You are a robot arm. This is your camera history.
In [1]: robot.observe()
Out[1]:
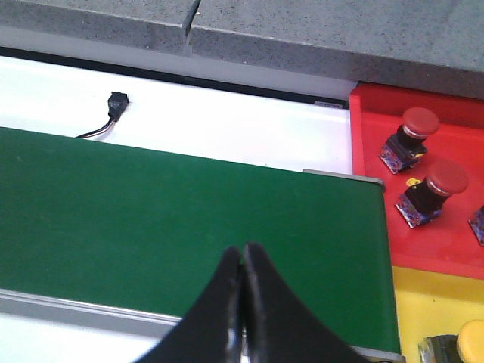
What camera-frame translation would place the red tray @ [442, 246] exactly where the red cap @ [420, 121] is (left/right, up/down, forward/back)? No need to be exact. Left by 2 cm; up by 13 cm; forward by 0 cm
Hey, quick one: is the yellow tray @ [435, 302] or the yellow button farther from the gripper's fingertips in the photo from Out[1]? The yellow tray
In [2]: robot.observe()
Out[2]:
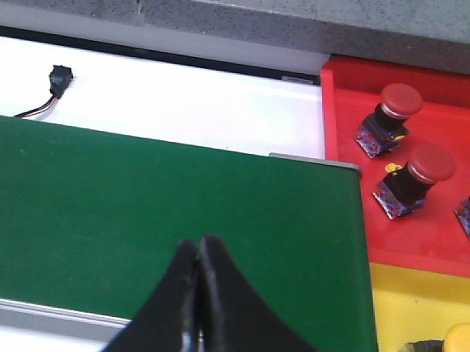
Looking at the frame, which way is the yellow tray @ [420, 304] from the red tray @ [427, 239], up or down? Down
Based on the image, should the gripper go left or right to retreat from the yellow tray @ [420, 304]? Left
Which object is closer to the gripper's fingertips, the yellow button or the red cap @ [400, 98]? The yellow button
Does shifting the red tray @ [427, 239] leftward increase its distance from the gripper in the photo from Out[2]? No
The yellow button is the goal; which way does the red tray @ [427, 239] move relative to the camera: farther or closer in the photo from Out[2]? Closer
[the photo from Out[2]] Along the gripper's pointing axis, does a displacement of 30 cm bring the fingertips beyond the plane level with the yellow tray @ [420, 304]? Yes
